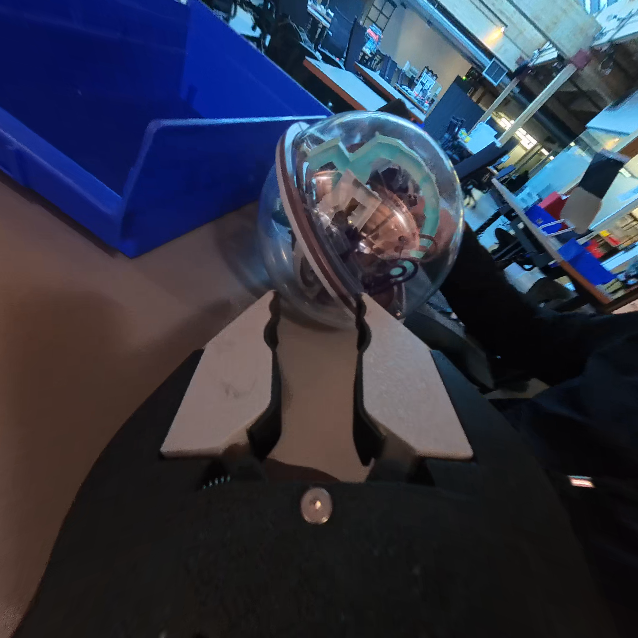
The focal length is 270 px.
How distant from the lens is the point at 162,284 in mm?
194

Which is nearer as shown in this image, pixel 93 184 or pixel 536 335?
pixel 93 184

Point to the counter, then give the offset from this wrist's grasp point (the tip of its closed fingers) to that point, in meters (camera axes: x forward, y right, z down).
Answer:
(86, 293), offset (0.012, -0.142, -0.001)

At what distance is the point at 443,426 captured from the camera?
2.68 inches

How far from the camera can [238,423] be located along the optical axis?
69 millimetres

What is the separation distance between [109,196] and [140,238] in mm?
32

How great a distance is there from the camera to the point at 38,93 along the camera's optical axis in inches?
9.35

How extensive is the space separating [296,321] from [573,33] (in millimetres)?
7917

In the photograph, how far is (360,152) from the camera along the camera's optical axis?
0.520ft

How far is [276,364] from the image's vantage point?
0.087 metres

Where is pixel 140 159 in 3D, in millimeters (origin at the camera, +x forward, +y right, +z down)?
(131, -87, -78)

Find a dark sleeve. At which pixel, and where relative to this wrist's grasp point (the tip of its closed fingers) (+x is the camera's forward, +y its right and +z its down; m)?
(570, 362), offset (0.224, 0.353, 0.076)

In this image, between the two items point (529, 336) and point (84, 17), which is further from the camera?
point (529, 336)

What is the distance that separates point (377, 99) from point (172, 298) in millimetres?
2433

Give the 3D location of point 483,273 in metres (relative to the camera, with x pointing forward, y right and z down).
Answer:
(0.399, 0.246, -0.068)

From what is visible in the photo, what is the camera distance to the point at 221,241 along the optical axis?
25.0 cm

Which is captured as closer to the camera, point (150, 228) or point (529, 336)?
point (150, 228)

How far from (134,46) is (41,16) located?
0.087m

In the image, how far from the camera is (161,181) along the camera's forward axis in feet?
0.508
